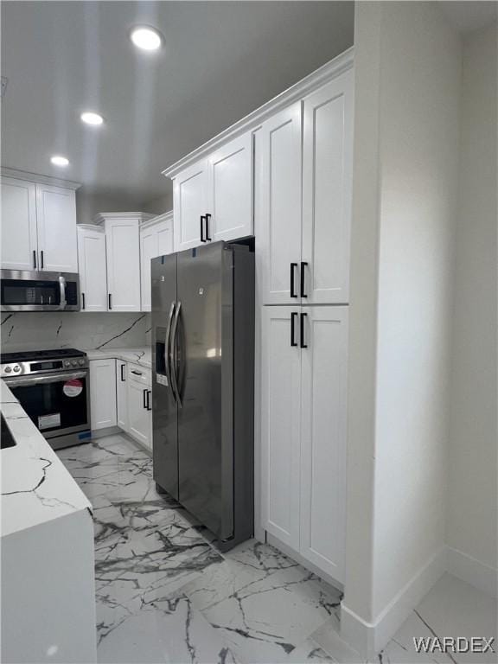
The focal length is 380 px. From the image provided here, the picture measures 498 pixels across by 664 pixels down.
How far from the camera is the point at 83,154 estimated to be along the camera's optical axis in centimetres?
312

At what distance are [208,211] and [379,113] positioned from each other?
1.27m

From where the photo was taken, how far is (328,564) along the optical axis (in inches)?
68.6

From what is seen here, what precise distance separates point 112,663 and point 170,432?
1.20 metres

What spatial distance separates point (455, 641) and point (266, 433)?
3.75ft

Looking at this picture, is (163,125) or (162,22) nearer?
(162,22)

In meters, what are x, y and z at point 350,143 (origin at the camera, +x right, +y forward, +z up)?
(0.42, 1.57, 0.78)

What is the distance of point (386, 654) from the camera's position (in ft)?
4.79

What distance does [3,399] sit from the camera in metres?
1.76

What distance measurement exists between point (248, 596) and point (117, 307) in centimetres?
309

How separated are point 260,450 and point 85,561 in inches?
51.9

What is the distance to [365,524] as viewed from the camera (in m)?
1.43

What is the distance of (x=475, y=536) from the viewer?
1.85m

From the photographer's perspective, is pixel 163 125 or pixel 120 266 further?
pixel 120 266

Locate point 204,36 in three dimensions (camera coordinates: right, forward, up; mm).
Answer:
(-212, 1804, 1405)

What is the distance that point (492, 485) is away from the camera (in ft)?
5.89

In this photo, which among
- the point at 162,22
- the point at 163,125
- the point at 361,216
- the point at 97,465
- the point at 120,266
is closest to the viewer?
the point at 361,216

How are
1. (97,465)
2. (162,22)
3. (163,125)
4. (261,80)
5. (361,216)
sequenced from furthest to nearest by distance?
(97,465) > (163,125) > (261,80) > (162,22) > (361,216)

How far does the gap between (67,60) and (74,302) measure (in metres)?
2.26

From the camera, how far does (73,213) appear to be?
12.6ft

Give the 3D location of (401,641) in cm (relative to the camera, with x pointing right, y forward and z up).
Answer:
(61, 152, -124)

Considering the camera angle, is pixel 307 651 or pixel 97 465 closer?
pixel 307 651

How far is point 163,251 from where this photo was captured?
12.0 feet
